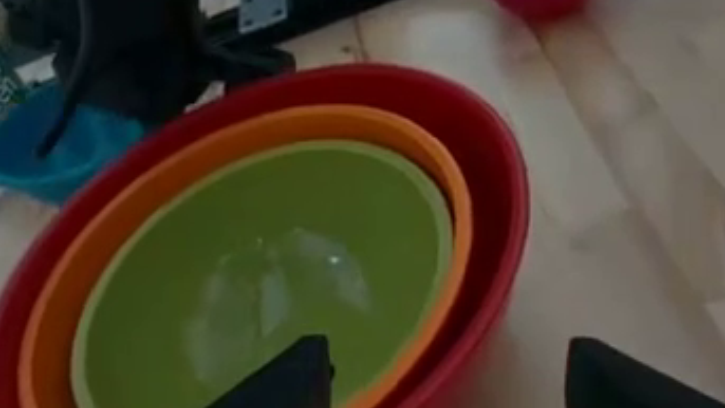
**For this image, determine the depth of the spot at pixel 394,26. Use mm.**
approximately 647 mm

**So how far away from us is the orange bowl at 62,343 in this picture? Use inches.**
approximately 13.2 in

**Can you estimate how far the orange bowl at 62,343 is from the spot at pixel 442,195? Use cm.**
approximately 19.6 cm

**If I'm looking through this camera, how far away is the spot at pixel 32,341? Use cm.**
approximately 32.5 cm

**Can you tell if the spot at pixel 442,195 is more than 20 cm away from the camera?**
yes

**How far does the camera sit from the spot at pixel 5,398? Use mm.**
approximately 304 mm

